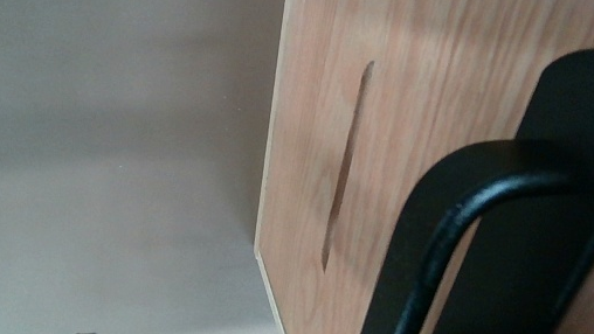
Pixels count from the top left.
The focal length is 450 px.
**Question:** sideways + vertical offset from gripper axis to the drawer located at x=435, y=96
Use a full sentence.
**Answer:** In the wrist camera view, aligning the jaws with the drawer located at x=435, y=96 takes a move of 7.2 cm right and 7.9 cm up.

